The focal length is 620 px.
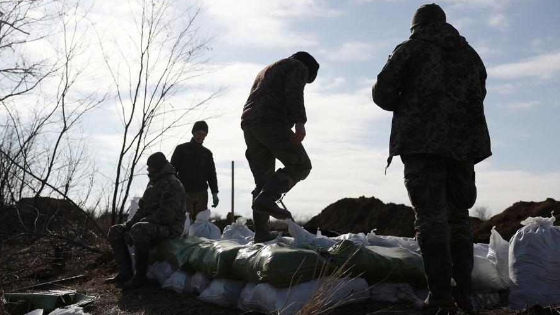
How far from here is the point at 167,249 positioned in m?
5.26

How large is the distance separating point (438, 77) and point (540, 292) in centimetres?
159

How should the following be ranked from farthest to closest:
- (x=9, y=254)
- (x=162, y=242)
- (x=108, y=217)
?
(x=108, y=217) > (x=9, y=254) > (x=162, y=242)

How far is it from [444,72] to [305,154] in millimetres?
1462

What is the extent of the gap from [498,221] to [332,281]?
7.50m

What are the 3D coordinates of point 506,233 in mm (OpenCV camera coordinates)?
(3147, 1059, 8619)

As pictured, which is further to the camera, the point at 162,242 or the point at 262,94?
the point at 162,242

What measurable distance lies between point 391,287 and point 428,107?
1183 millimetres

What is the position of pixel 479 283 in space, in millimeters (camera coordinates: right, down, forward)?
(1221, 774, 3788)

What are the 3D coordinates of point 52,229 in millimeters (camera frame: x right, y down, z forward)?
(-3153, 1003, 8572)

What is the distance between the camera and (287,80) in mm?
4546

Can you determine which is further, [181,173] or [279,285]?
[181,173]

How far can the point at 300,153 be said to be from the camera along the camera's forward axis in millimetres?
4485

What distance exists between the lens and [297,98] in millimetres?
4476

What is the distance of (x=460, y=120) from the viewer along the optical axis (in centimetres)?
330

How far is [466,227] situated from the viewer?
3425 mm

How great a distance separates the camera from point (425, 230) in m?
3.20

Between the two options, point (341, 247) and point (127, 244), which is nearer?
point (341, 247)

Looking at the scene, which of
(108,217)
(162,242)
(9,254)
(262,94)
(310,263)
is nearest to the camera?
(310,263)

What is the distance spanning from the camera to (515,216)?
957 centimetres

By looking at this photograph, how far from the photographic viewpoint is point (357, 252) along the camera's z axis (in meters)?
3.66

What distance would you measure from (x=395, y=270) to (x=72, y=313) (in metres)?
2.00

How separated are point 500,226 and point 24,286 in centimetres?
660
